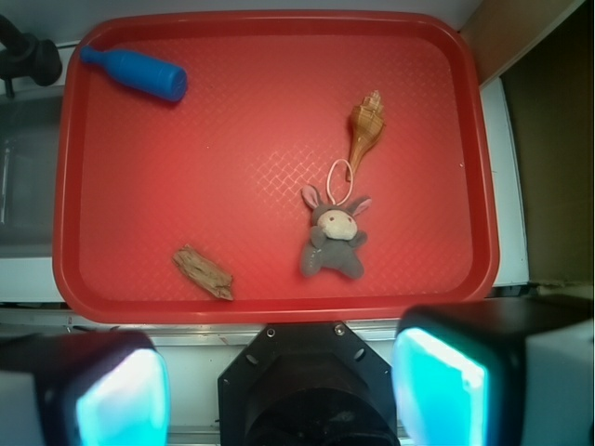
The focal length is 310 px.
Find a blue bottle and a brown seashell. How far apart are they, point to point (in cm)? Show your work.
Blue bottle: at (136, 72), depth ≈ 27.3 cm
Brown seashell: at (364, 126), depth ≈ 27.2 cm
Offset across the image ≈ 21.5 cm
Depth offset = 27.3 - 27.2 = 0.1 cm
Straight-line distance = √(offset across the image² + depth offset²) = √(21.5² + 0.1²) = 21.5 cm
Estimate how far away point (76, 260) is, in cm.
27.7
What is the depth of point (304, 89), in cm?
29.5
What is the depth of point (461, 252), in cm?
28.5
